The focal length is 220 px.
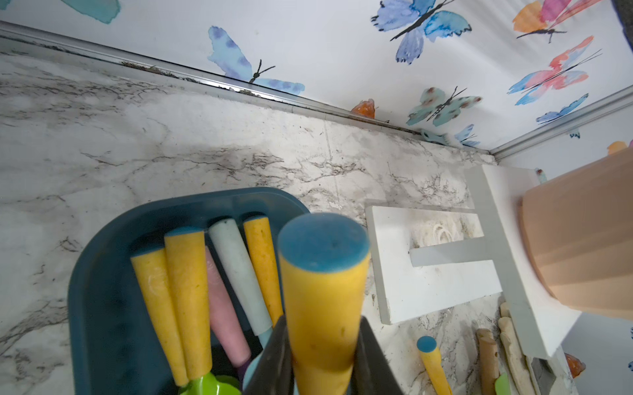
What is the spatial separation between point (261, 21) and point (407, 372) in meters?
0.442

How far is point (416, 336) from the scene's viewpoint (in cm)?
32.1

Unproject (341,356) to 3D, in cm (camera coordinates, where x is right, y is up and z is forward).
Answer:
(0.7, -4.4, 6.7)

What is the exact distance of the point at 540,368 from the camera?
17.43 inches

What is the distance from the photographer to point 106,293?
0.148m

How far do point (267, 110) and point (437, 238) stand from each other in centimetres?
34.0

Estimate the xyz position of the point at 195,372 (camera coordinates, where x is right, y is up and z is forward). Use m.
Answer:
(-0.093, -0.120, 0.165)

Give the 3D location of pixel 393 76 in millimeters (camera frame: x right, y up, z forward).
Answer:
(118, 186, 354)

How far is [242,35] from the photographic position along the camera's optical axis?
25.2 centimetres

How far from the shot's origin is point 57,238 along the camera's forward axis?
168mm

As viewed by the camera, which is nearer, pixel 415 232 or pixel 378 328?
pixel 378 328

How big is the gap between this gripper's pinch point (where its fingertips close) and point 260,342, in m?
0.137

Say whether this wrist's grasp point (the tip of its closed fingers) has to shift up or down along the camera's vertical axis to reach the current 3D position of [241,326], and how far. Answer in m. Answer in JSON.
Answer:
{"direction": "down", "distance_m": 0.057}

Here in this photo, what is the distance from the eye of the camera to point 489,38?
1.041 ft

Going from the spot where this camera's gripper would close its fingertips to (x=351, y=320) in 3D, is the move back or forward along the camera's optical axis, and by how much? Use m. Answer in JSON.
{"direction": "back", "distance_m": 0.033}

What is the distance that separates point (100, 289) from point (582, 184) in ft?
1.153

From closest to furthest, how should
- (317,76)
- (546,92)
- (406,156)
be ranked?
(317,76) < (406,156) < (546,92)

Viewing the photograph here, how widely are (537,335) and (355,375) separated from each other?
0.618ft

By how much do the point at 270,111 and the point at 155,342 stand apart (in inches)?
10.29

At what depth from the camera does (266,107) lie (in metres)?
0.307

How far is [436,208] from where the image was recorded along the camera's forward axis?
43.8 cm

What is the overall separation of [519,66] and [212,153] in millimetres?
508

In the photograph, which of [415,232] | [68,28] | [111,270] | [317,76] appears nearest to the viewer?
[111,270]

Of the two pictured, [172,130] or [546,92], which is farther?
[546,92]

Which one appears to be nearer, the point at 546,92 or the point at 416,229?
the point at 416,229

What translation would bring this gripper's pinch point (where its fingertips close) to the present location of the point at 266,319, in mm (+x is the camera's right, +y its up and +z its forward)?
(-48, -49, 105)

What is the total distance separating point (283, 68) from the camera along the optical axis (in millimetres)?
304
